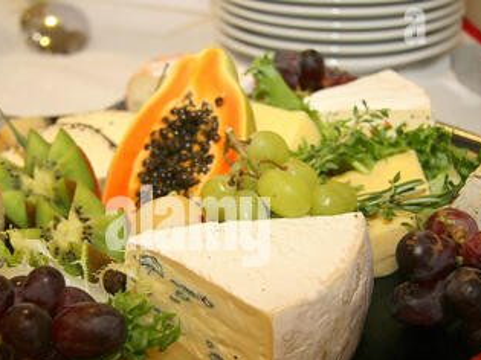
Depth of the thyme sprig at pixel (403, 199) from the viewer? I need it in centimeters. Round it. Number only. 65
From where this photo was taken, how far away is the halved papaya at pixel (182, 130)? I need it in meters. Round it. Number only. 0.69
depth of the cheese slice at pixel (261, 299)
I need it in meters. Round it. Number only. 0.53
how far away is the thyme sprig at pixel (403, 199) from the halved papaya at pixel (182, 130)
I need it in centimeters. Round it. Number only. 15
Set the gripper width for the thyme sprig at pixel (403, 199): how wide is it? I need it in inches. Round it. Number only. 1
